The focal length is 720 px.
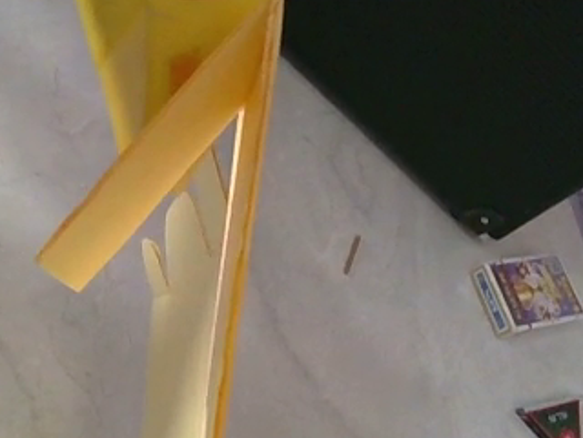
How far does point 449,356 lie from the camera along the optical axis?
560mm

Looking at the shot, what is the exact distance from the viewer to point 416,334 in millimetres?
554

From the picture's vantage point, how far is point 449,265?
0.605m

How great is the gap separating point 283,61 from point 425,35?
0.137m

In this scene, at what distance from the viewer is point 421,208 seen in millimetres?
622

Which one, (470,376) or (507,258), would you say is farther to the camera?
(507,258)

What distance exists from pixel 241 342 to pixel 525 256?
29.9 centimetres

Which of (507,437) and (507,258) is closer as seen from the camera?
(507,437)

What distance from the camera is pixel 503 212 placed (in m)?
0.591

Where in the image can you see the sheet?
(232, 287)

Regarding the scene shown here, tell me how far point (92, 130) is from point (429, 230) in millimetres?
288

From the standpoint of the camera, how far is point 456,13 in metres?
0.514

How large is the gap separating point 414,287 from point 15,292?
1.005 feet

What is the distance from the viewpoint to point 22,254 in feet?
1.420

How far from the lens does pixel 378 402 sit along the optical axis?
509mm

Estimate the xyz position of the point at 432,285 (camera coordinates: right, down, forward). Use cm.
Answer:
(11.1, 5.3, 58.6)

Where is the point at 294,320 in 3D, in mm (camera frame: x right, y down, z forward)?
(1, 72, 508)
